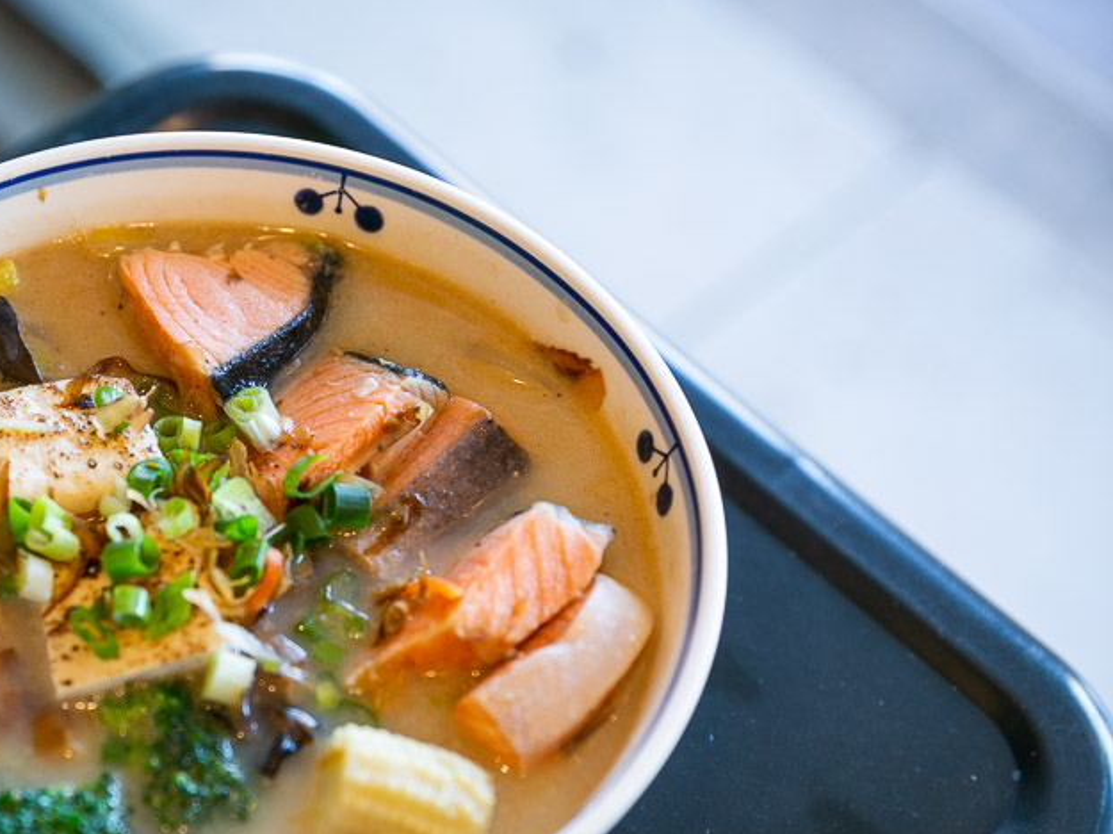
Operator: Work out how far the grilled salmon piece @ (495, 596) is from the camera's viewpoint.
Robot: 19.9 inches.
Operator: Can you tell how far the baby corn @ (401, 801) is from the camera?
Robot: 18.8 inches.
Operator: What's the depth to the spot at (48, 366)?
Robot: 21.9 inches.
